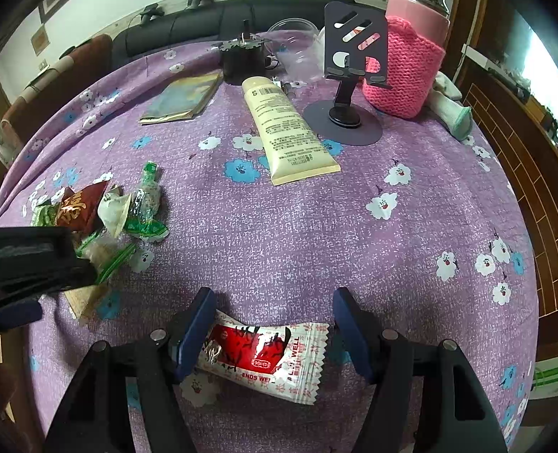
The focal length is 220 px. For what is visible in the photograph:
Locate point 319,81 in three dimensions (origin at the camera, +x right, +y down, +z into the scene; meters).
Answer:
(0.053, -0.187, 0.235)

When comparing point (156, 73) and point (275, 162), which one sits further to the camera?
point (156, 73)

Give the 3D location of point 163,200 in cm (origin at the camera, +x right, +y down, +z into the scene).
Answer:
(-8.7, -2.0, 14.8)

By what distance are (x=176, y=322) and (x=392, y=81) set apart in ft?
0.853

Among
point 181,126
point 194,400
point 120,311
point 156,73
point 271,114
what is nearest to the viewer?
point 194,400

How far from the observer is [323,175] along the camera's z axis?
0.503 ft

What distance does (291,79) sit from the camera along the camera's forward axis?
0.771 feet

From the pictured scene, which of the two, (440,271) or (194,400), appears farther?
(440,271)

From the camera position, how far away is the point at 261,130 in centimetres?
16.7

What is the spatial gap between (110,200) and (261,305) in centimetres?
13.1

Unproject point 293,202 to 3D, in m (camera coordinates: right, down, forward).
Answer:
(0.009, -0.015, 0.144)

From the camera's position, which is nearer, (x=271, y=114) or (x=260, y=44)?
(x=271, y=114)

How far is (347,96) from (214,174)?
0.153m

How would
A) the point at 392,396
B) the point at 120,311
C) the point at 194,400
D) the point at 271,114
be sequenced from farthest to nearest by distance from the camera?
the point at 271,114, the point at 120,311, the point at 194,400, the point at 392,396

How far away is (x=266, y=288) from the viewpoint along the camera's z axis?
0.393ft

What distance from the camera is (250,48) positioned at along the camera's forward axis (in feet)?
0.639

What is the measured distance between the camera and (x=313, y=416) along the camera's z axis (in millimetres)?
85

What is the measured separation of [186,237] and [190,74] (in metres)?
0.264

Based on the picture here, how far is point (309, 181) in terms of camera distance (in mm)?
151

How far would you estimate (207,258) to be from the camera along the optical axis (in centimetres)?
12.9

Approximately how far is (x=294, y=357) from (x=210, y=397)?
56mm

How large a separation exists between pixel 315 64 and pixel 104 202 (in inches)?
11.74

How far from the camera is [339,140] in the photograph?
180 mm
